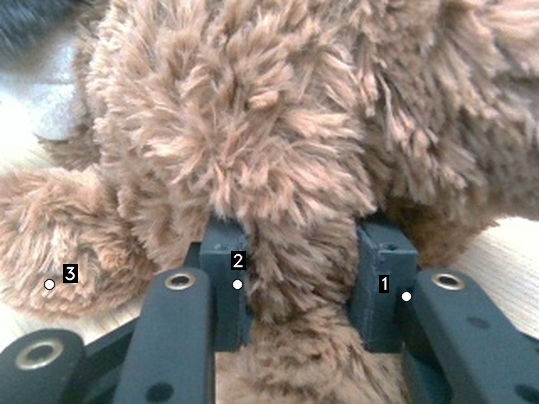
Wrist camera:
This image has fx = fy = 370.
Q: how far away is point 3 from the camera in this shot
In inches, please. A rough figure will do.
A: That's 5 inches.
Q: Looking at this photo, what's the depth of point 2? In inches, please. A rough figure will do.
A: I'd say 3 inches.
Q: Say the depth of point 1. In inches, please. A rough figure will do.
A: The camera is 3 inches from point 1.
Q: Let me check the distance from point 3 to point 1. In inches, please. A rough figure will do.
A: Roughly 4 inches.
